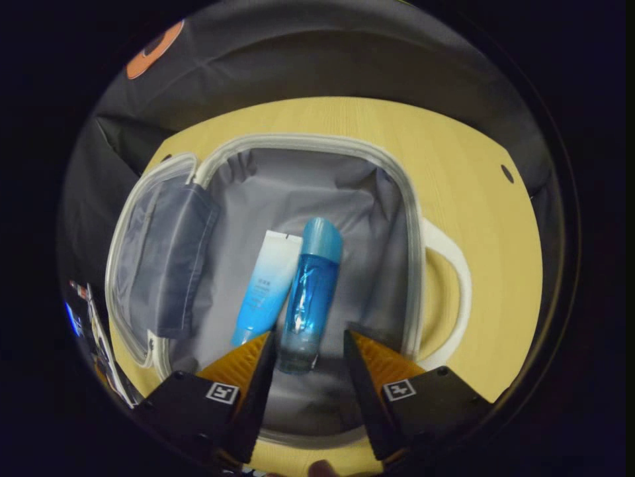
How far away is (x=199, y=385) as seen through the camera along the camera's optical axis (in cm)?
5.8

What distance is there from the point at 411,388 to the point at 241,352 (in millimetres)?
92

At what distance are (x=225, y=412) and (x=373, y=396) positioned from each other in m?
0.058

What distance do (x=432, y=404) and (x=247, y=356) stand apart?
3.79 inches

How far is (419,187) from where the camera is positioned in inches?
10.70

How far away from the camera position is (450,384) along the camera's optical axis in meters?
0.056

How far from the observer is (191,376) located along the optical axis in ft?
0.206

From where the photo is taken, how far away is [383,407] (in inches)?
2.11

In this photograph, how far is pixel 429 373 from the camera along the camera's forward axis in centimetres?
6.7

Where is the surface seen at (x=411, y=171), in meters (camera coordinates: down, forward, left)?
(-0.112, 0.284, -0.136)

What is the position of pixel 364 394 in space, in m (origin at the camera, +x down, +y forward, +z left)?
(0.074, 0.068, -0.022)

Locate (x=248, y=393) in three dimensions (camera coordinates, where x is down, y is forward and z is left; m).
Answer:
(0.070, 0.063, 0.027)

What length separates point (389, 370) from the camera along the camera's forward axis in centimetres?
8.3

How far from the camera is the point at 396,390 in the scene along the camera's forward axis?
2.36 inches

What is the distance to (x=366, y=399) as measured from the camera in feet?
0.211

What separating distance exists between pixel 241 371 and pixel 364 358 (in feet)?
0.212
